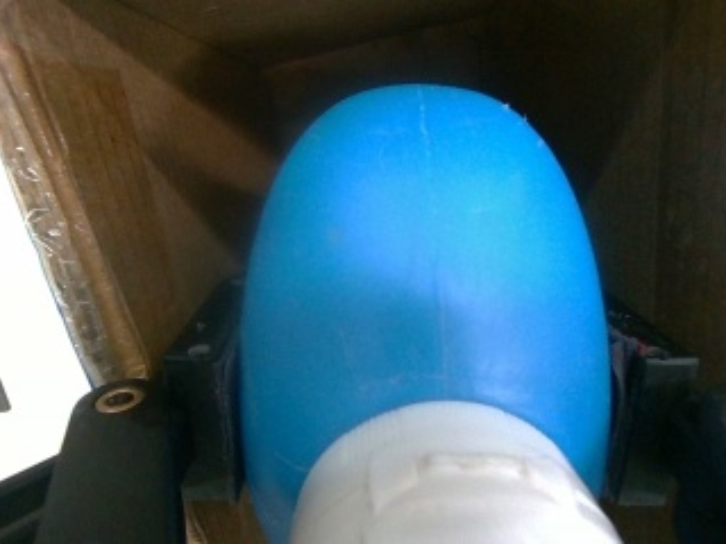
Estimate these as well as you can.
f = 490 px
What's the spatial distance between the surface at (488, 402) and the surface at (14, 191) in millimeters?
67

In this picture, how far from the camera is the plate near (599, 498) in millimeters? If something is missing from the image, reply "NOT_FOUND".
NOT_FOUND

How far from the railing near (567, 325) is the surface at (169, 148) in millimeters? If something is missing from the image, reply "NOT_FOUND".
NOT_FOUND

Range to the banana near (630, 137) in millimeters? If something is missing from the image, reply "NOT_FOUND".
NOT_FOUND

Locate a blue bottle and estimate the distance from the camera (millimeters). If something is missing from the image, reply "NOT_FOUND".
(425, 282), 68 mm

